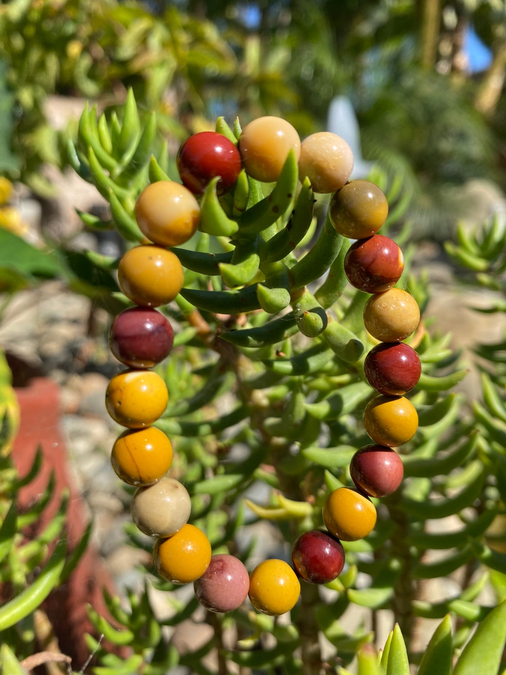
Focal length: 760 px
3D distance between the yellow bead at (x=150, y=276) and the point at (x=393, y=352)	4.3cm
range to the yellow bead at (x=150, y=276)	11.7cm
3D dist the beige bead at (x=267, y=147) to the mustard yellow bead at (x=141, y=456)	5.2cm
